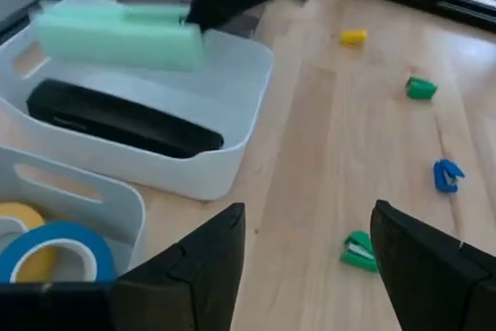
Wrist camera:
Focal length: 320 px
1. How should I move, left or right, to get my gripper in line with the mint stapler at pixel 118,36? Answer in a sentence.
For alignment with the mint stapler at pixel 118,36, the direction of travel is left.
2. Fingertips to the black stapler at pixel 116,122, what's the distance? Answer in a sentence.
Measured at the fingertips, my distance to the black stapler at pixel 116,122 is 190 millimeters.
3. If we only count the gripper's forward direction, how far is the mint stapler at pixel 118,36 from the fingertips? Answer in a sentence.
For the fingertips to be even with the mint stapler at pixel 118,36, the arm must advance 152 millimeters.
4. In the picture from the camera on the wrist, what's the up/down difference between the mint stapler at pixel 118,36 and the gripper's direction line? Answer in a sentence.
On the wrist cam picture, the mint stapler at pixel 118,36 is away from where the fingers aim, vertically, by 60 millimeters up.
